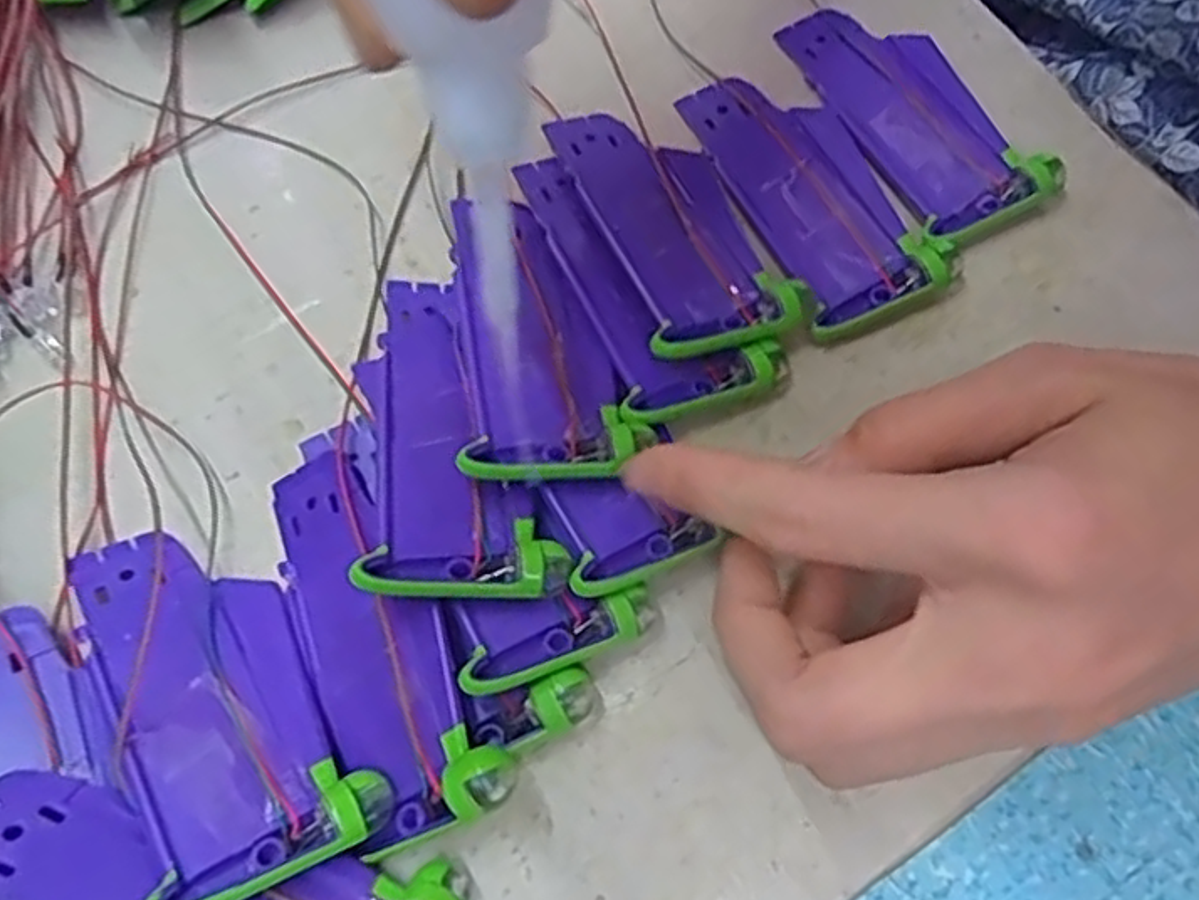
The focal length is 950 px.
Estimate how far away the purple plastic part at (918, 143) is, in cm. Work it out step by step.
Edges: (822, 9), (1001, 228)
Physical size ≈ 8.1 cm
Size in the image = √((1001 - 822)² + (228 - 9)²) = 283 px
Depth = focal length × physical size / size in the image = 950 × 8.1 / 283 = 27.2 cm
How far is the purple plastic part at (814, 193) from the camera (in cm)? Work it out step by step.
Edges: (735, 78), (882, 320)
Physical size ≈ 7.8 cm
Size in the image = √((882 - 735)² + (320 - 78)²) = 283 px
Depth = focal length × physical size / size in the image = 950 × 7.8 / 283 = 26.2 cm
